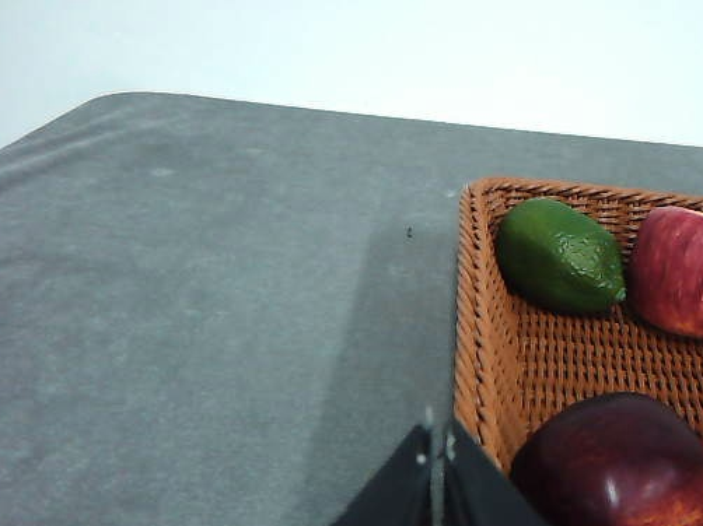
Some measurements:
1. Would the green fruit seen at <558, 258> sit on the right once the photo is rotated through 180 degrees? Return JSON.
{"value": "no"}
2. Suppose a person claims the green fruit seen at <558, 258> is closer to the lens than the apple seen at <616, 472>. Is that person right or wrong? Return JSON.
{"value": "wrong"}
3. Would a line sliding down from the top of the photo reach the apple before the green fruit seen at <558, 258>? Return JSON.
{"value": "no"}
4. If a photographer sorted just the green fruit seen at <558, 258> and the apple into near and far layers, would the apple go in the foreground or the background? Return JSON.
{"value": "the foreground"}
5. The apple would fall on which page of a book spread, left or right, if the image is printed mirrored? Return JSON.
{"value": "left"}
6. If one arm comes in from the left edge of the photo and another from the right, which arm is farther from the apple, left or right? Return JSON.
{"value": "left"}
